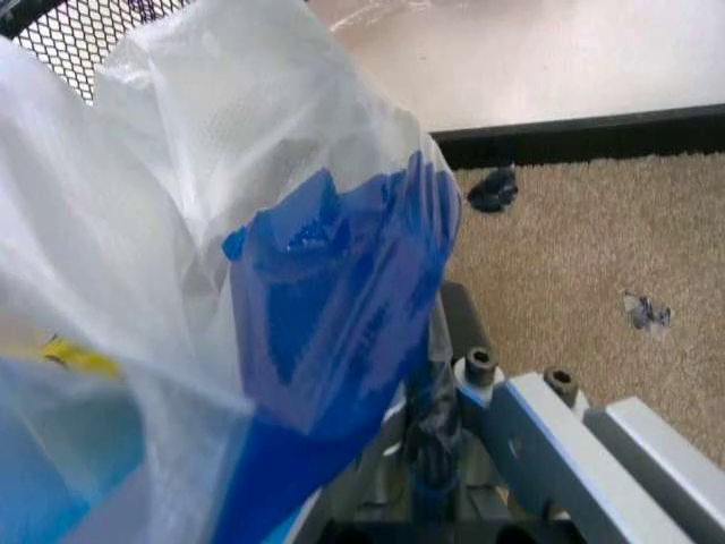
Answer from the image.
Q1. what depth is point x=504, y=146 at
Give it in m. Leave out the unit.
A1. 0.456

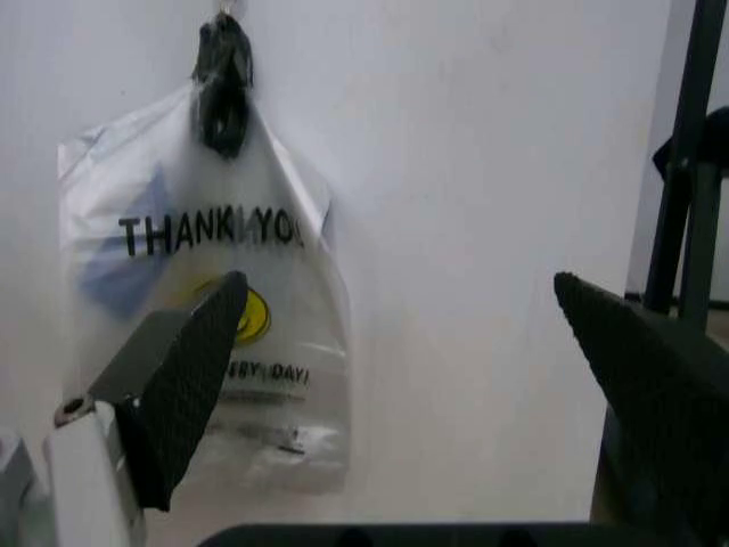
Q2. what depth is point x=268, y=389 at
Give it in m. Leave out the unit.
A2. 0.467

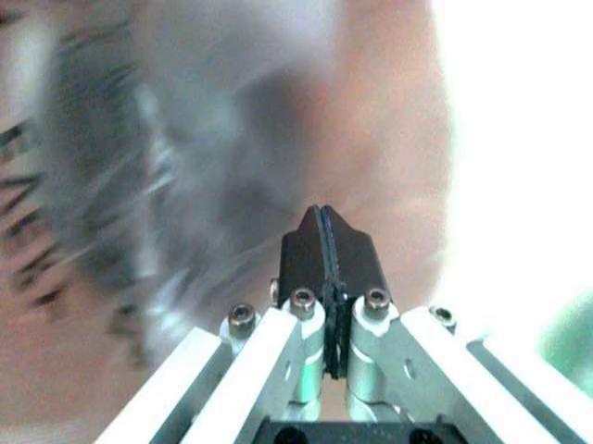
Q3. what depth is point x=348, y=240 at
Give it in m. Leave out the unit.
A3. 0.118

